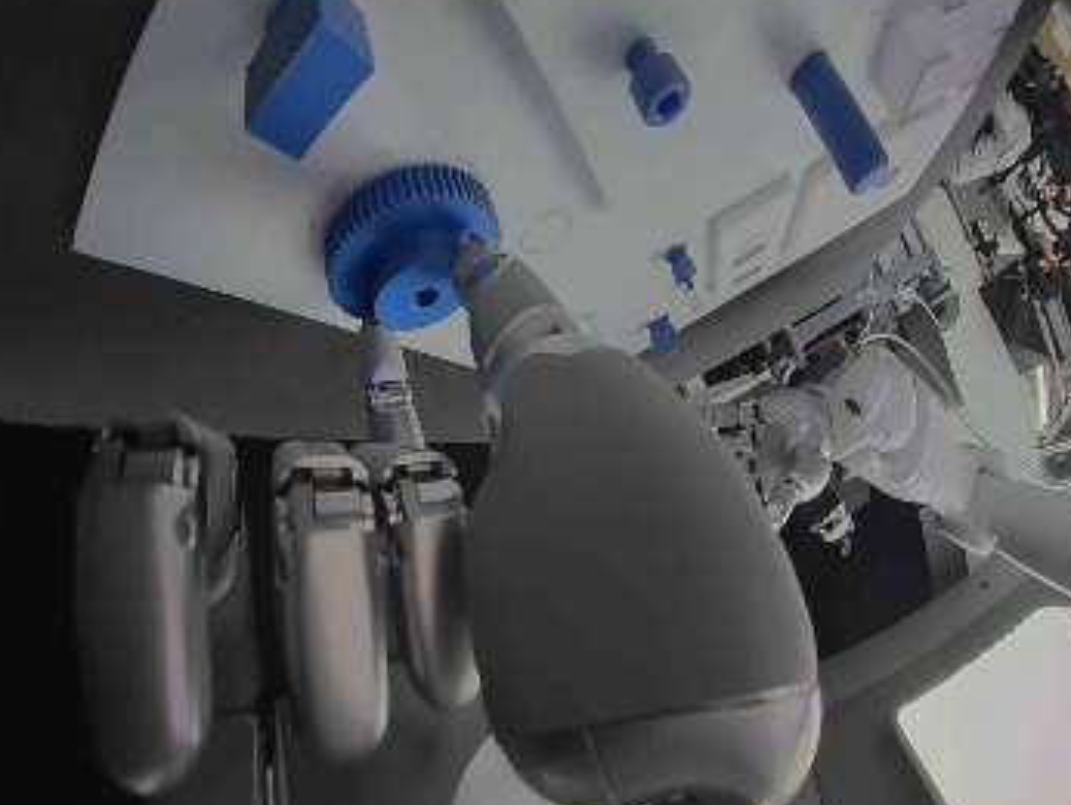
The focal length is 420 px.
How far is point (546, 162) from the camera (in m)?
0.129
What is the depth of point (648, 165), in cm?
13.3
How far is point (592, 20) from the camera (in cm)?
7.5
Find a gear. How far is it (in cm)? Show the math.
Location: (410, 246)
Edge pixels: (361, 317), (451, 169)
Span in pixels = sqrt((451 - 361)^2 + (317 - 169)^2) = 173 px
Physical span ≈ 4.9 cm
Depth = focal length * physical span / span in pixels = 420 * 4.9 / 173 = 11.9 cm
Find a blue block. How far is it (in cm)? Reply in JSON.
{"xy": [307, 60], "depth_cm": 5.2}
